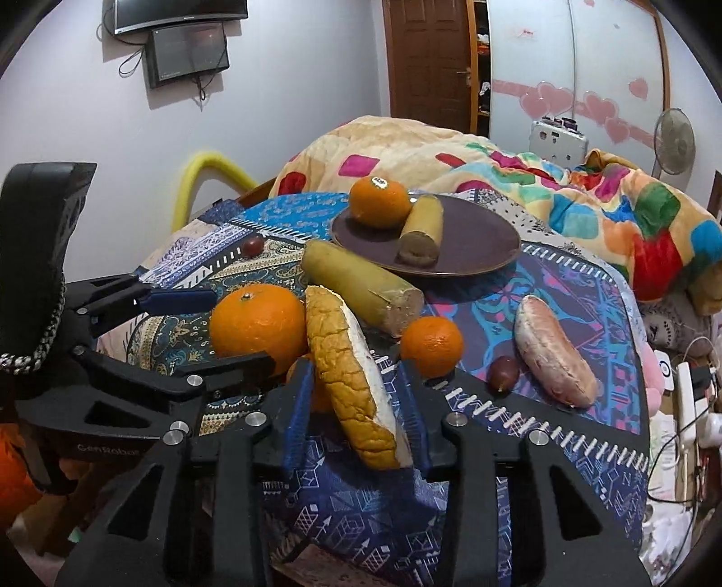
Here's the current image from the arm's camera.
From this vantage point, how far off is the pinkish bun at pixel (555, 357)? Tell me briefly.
It's 13.3 cm away.
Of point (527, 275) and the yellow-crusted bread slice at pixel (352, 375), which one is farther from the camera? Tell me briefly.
Farther: point (527, 275)
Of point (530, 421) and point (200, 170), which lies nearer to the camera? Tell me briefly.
Point (530, 421) is closer.
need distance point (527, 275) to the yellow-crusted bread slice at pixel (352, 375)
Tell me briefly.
21.0 cm
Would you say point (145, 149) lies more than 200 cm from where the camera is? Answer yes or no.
No
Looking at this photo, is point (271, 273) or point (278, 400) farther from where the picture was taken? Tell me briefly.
Point (271, 273) is further.
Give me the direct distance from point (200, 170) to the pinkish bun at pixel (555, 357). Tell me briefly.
Just about 141.0 cm.
